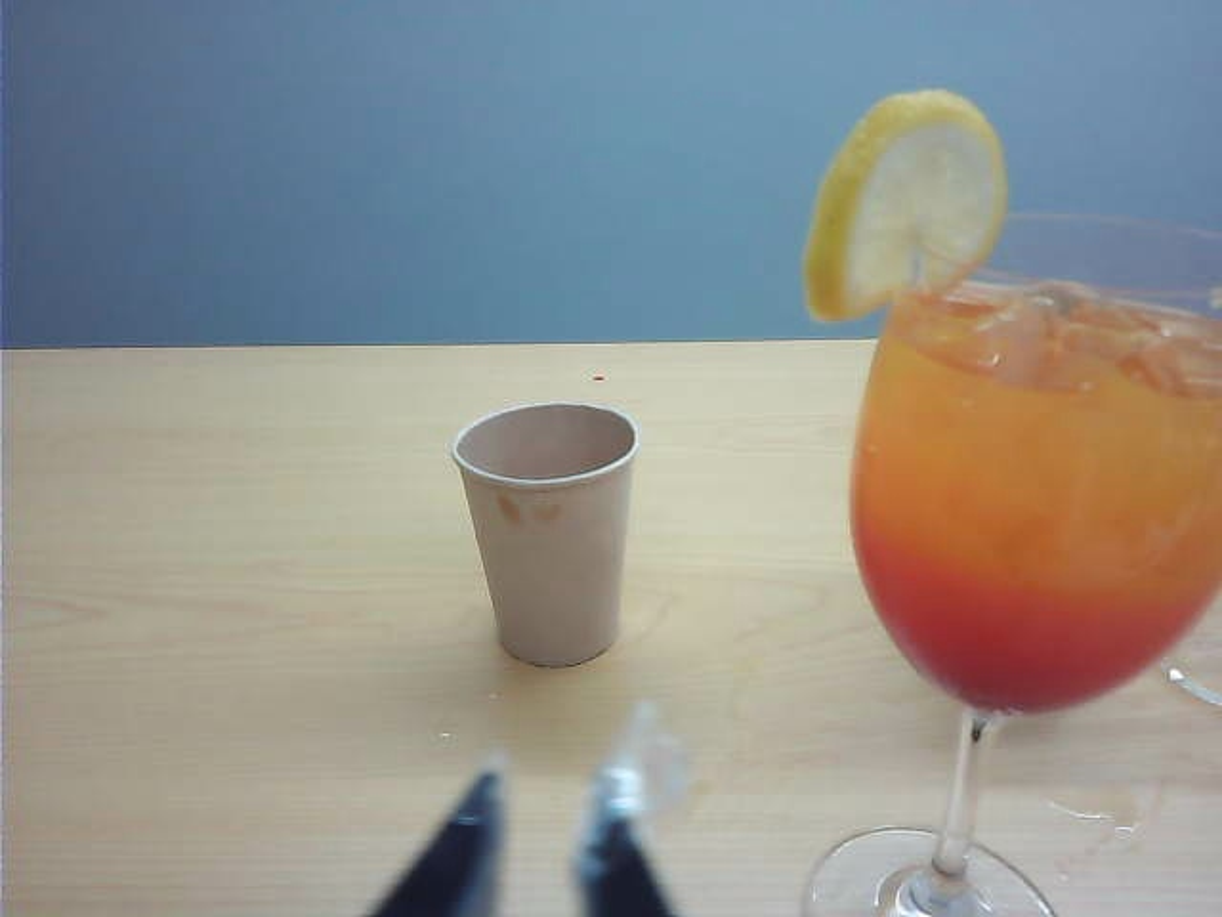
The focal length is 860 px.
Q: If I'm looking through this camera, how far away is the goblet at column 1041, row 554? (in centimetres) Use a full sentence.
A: The distance between the lens and the goblet at column 1041, row 554 is 15.6 centimetres.
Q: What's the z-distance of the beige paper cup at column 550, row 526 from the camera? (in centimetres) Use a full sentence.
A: The camera sees the beige paper cup at column 550, row 526 at a depth of 32.4 centimetres.
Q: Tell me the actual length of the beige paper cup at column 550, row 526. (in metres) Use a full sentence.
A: The longest measurement of the beige paper cup at column 550, row 526 is around 0.110 metres.
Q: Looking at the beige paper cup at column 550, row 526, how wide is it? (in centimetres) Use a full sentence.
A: Edge to edge, the beige paper cup at column 550, row 526 spans 6.1 centimetres.
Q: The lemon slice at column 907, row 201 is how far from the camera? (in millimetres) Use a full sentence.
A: The estimated depth of the lemon slice at column 907, row 201 from the camera is 169 millimetres.
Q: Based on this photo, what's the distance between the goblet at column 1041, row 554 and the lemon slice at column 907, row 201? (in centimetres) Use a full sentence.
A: The Euclidean distance from the goblet at column 1041, row 554 to the lemon slice at column 907, row 201 measures 7.1 centimetres.
